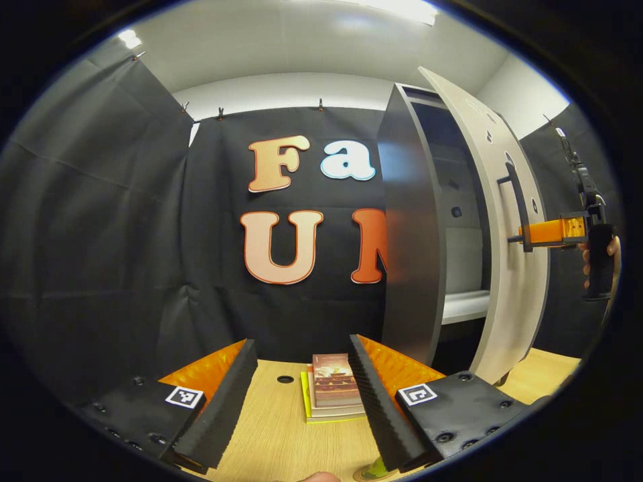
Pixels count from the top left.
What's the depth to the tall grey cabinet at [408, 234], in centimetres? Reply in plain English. In camera coordinates, the tall grey cabinet at [408, 234] has a depth of 49.4 cm.
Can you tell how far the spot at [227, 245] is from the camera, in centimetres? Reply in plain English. The spot at [227, 245] is at a depth of 81.0 cm.
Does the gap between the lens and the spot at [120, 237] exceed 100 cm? no
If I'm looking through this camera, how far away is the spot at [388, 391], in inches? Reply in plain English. From the viewpoint of this photo, the spot at [388, 391] is 2.9 in away.
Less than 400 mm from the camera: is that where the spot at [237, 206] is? no
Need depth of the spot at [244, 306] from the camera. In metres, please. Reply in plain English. Along the camera's viewing axis, the spot at [244, 306] is 0.777 m out.
